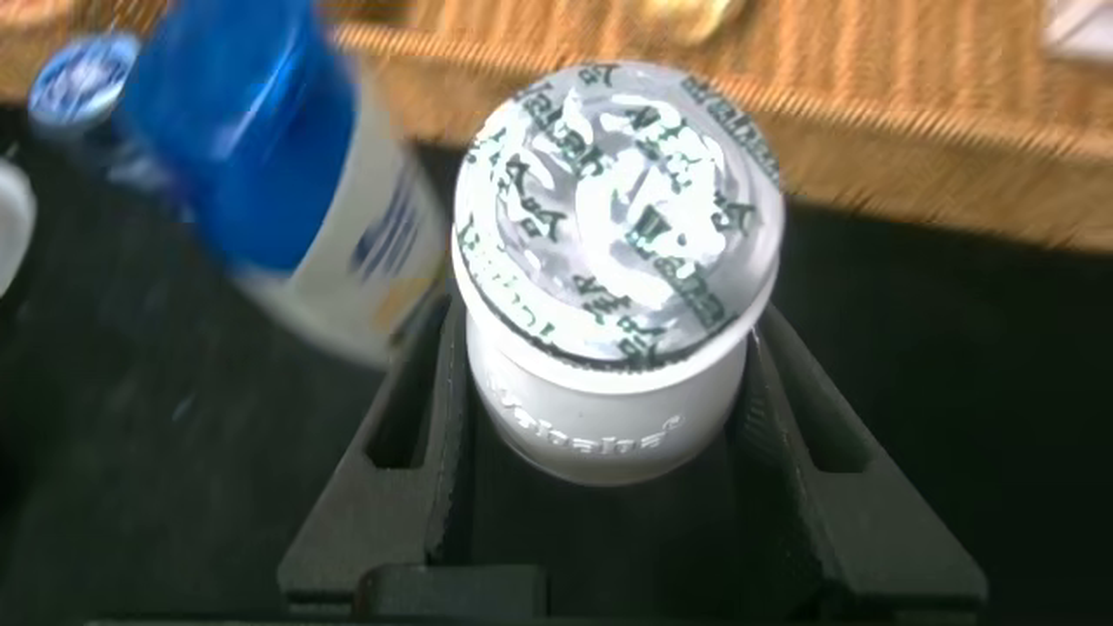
Q: Farther one, the bottle at [253, 112] or the foil lid at [619, 200]?
A: The bottle
Q: Looking at the picture, what's the actual width of the foil lid at [619, 200]? I need it in cm. A rough figure will do.
A: 4 centimetres
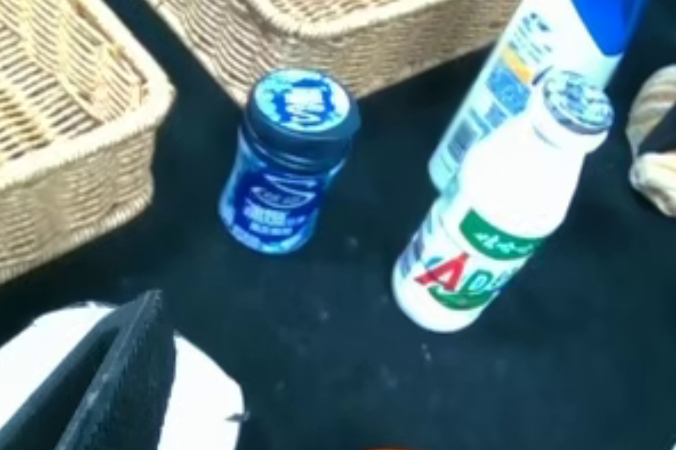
Q: Looking at the picture, what's the actual width of the blue can at [300, 115]? I need it in cm. A rough figure will do.
A: 4 centimetres
